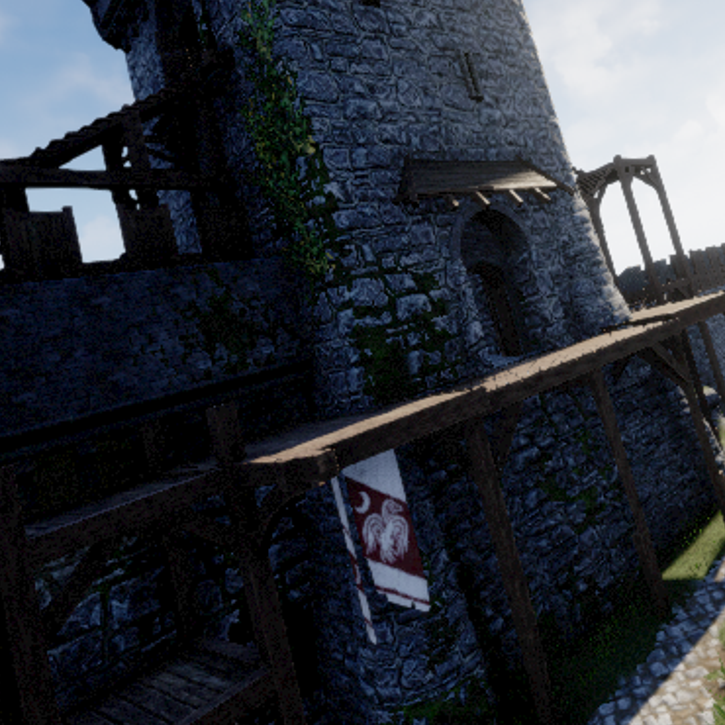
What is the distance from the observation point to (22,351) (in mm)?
12044

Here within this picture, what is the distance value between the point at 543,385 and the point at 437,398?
236 centimetres

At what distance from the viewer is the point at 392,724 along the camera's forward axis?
12.3 m

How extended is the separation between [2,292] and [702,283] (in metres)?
29.5

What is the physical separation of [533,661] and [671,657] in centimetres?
315

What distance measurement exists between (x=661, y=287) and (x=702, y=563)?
13.6 m

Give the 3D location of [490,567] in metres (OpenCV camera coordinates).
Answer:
(2.76, 4.18, 13.68)

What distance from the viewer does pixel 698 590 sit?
14.3m

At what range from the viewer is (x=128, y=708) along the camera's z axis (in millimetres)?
11365

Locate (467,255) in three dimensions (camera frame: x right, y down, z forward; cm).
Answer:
(295, -299, 1707)

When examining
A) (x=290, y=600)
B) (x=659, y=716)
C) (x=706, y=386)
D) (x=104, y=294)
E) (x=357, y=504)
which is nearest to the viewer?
(x=357, y=504)

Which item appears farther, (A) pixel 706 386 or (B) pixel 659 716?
(A) pixel 706 386

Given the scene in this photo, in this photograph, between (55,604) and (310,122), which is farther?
(310,122)

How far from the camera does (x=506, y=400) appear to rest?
11966mm

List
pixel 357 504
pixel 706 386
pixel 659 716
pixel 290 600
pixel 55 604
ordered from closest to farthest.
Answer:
pixel 55 604 → pixel 357 504 → pixel 659 716 → pixel 290 600 → pixel 706 386

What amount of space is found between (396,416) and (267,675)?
13.8 feet

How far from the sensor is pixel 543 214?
1789 centimetres

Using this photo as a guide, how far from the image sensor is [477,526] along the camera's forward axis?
13.9 m

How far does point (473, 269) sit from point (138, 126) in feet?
30.2

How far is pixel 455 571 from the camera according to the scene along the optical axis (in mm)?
13027

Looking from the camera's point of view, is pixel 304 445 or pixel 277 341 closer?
pixel 304 445

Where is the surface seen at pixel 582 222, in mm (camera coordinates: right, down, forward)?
(6974, -4394, 18633)

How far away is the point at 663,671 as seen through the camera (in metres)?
12.1
